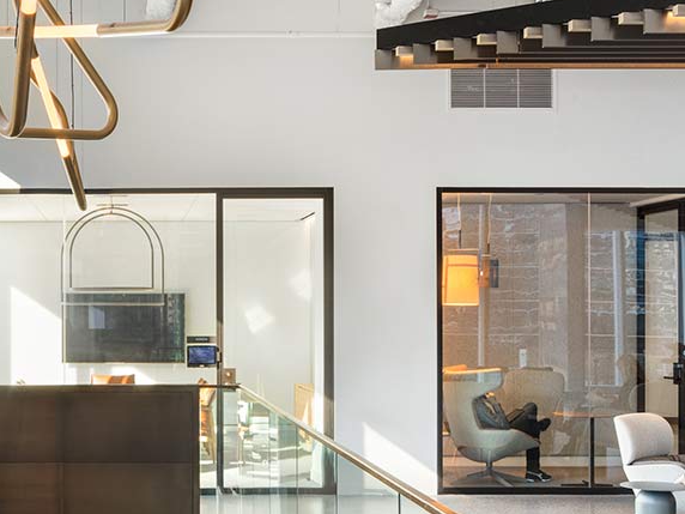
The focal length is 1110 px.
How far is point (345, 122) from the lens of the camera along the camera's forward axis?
9.53m

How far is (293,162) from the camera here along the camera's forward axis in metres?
9.46

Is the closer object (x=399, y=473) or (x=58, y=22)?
(x=58, y=22)

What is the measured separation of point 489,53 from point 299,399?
12.0 feet

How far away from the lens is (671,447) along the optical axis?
323 inches

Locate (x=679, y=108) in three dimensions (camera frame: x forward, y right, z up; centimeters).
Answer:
(990, 291, 129)

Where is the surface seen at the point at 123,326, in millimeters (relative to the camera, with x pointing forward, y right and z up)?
(9143, -1823, -579)

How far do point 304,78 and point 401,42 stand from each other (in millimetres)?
2581

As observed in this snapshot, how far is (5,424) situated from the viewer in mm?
6531

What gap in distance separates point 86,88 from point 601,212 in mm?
4656

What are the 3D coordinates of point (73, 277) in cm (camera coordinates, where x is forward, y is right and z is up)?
(910, -223, -17)

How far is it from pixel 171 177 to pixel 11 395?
3192 millimetres

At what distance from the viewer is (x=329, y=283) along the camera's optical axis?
30.9ft

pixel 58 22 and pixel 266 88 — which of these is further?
pixel 266 88

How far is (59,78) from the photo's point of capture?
9.30 metres

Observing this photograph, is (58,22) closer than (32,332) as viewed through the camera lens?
Yes

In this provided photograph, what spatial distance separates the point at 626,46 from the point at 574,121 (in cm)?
287

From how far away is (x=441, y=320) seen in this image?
9.60m

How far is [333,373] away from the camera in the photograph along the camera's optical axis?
9411 mm

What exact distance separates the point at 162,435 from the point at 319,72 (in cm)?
399

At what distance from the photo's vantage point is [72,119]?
968 cm
